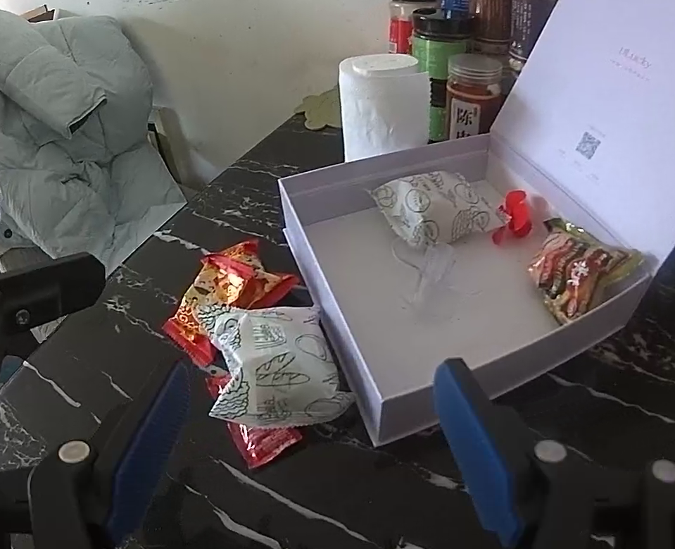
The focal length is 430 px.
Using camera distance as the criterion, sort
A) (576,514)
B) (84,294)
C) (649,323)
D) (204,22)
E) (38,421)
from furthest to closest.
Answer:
(204,22) > (649,323) > (38,421) > (84,294) > (576,514)

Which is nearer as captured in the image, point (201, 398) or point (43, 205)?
point (201, 398)

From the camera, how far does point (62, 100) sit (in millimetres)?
626

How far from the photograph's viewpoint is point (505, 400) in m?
0.270

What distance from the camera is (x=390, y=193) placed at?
0.376m

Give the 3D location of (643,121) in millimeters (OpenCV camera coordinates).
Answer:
(241, -113, 259)

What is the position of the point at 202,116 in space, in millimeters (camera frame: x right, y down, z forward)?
(-288, -337, 854)

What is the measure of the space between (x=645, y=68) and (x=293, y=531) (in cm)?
41.3

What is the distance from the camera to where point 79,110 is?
0.648m

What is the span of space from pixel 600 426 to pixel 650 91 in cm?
25.2

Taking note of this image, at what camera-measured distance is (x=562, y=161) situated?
332 mm

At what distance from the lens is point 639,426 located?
238 millimetres

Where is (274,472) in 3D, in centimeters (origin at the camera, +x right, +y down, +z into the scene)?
(-3.7, 12.3, 24.6)

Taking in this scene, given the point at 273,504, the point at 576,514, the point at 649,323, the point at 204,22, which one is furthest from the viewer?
the point at 204,22

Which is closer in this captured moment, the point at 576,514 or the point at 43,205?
the point at 576,514

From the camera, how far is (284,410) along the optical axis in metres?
0.247

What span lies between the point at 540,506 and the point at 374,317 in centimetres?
25.7

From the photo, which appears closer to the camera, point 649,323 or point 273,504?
point 273,504

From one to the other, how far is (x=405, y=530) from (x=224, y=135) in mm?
833

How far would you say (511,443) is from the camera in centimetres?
8.2

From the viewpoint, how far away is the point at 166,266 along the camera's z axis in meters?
0.382

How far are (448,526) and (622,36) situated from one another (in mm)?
389

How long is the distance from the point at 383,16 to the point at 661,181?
46.4cm
